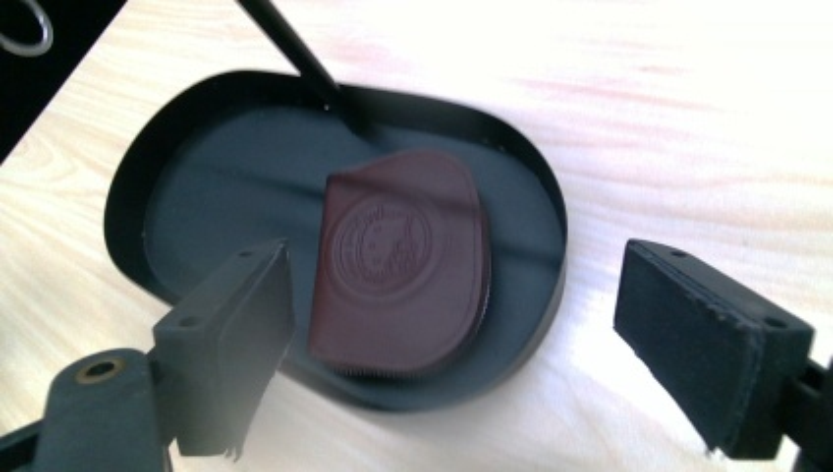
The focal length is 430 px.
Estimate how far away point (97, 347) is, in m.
0.274
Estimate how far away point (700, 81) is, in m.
0.209
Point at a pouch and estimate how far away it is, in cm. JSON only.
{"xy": [403, 260], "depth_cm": 19.3}
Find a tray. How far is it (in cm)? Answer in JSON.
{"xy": [148, 177], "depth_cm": 30.6}
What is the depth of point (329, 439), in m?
0.203
